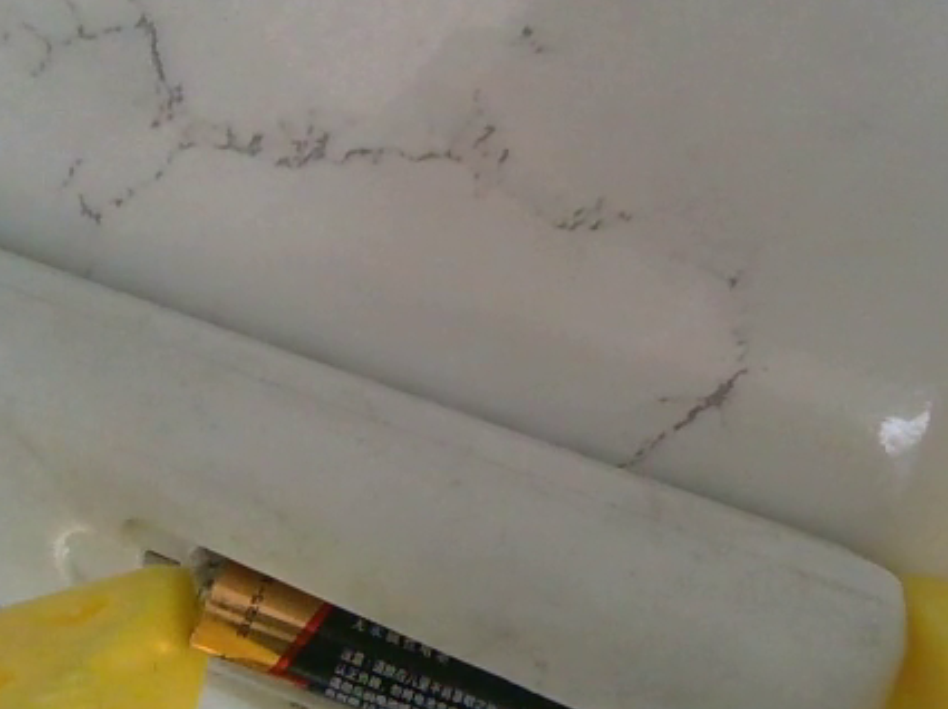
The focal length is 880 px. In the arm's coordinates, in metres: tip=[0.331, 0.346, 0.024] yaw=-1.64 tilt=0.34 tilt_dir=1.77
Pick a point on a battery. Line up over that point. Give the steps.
Battery: at (257, 620)
Going straight down, the gripper lands at: (533, 620)
Gap right in the picture ≈ -0.026 m
Gap up in the picture ≈ 0.001 m
Picture right, in the arm's axes = (cos(yaw), sin(yaw)) = (cos(-1.64), sin(-1.64)) = (-0.069, -0.998)
Picture up, in the arm's axes = (-sin(yaw), cos(yaw)) = (0.998, -0.069)
Move = gap right × picture right + gap up × picture up = -0.026 × (-0.069, -0.998) + 0.001 × (0.998, -0.069) = (0.003, 0.026) m
Target = tip + move = (0.331, 0.346) + (0.003, 0.026) = (0.334, 0.372) m
Length of the move = √(0.003² + 0.026²) = 0.026 m
Lined up before moving (within 0.02 m)? 0.026 ≥ 0.02, so no
